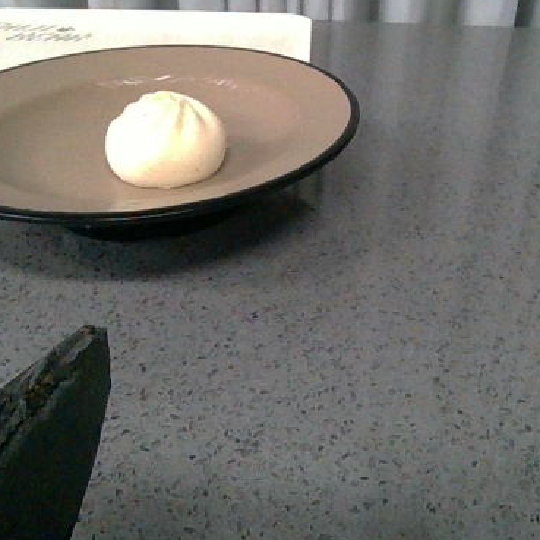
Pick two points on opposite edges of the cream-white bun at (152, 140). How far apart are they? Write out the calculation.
Physical span ≈ 5.8 cm
Edges: (106, 140), (226, 140)
Span in the image = 226 - 106 = 120 px
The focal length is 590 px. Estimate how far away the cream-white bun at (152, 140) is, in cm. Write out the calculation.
Depth = focal length · physical span / span in the image = 590 · 5.8 / 120 = 28.5 cm
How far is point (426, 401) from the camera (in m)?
0.194
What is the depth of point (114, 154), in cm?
28.2
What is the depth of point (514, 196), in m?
0.319
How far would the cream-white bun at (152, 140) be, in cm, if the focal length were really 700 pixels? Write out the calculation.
Depth = focal length · physical span / span in the image = 700 · 5.8 / 120 = 33.8 cm
